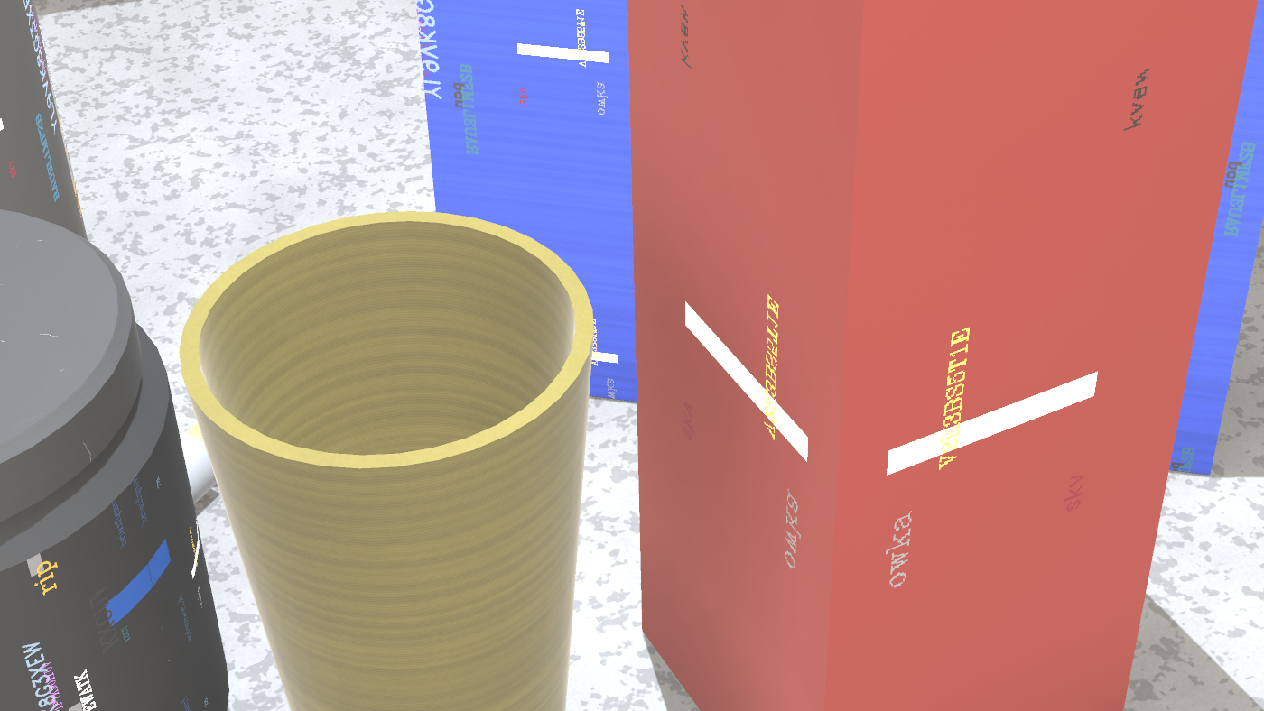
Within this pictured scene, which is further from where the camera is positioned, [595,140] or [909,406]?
[595,140]

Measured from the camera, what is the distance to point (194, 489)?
466 millimetres

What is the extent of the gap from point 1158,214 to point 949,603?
0.08m

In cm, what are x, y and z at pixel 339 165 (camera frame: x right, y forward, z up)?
(-8.0, 58.0, 5.2)

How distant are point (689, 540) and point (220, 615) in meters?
0.11

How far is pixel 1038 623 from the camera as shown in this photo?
1.252 feet

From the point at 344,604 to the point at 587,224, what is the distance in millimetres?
151

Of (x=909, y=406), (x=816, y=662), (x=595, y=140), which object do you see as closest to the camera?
(x=909, y=406)

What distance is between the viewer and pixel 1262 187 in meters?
0.42

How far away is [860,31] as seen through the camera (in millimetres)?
281

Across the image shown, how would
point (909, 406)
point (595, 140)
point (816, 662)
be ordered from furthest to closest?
point (595, 140) > point (816, 662) > point (909, 406)

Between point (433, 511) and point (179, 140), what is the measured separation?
29.6cm

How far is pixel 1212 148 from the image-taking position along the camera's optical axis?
0.33 meters

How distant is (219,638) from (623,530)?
0.309ft

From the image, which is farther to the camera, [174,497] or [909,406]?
[174,497]

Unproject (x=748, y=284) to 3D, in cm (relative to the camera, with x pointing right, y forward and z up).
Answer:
(1.9, 33.8, 1.1)

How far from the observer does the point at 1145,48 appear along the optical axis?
30.8 cm

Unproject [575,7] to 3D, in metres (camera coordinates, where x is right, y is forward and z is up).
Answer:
(-0.012, 0.434, 0.072)

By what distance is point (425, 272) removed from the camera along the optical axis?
0.37 meters

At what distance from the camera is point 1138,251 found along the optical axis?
334mm

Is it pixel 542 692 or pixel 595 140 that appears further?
pixel 595 140

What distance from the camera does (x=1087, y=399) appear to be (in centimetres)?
35.0

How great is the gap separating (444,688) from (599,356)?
0.493 ft
